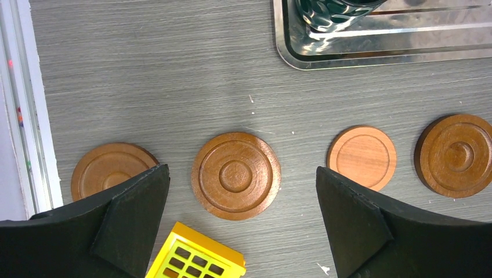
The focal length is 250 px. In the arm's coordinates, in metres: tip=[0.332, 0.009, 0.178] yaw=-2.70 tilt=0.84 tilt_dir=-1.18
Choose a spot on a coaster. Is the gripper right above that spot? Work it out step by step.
Coaster: pixel (236, 165)
Where the gripper would land: (236, 151)
Error right in the picture ≈ -0.001 m
Error up in the picture ≈ -0.017 m
Picture right, in the arm's axes = (cos(yaw), sin(yaw)) = (cos(-2.70), sin(-2.70)) = (-0.904, -0.427)
Picture up, in the arm's axes = (-sin(yaw), cos(yaw)) = (0.427, -0.904)
Move = error right · picture right + error up · picture up = -0.001 · (-0.904, -0.427) + (-0.017) · (0.427, -0.904) = (-0.006, 0.016) m
Target = tip + move = (0.332, 0.009) + (-0.006, 0.016) = (0.326, 0.025) m
Distance to move = √((-0.006)² + 0.016²) = 0.017 m
Lined up (within 0.02 m)? 0.017 < 0.02, so yes
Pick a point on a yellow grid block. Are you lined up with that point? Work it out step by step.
Yellow grid block: pixel (194, 257)
Where the gripper would land: (236, 151)
Error right in the picture ≈ -0.050 m
Error up in the picture ≈ -0.121 m
Picture right, in the arm's axes = (cos(yaw), sin(yaw)) = (cos(-2.70), sin(-2.70)) = (-0.904, -0.427)
Picture up, in the arm's axes = (-sin(yaw), cos(yaw)) = (0.427, -0.904)
Move = error right · picture right + error up · picture up = -0.050 · (-0.904, -0.427) + (-0.121) · (0.427, -0.904) = (-0.006, 0.131) m
Target = tip + move = (0.332, 0.009) + (-0.006, 0.131) = (0.326, 0.140) m
Distance to move = √((-0.006)² + 0.131²) = 0.131 m
Lined up (within 0.02 m)? 0.131 ≥ 0.02, so no
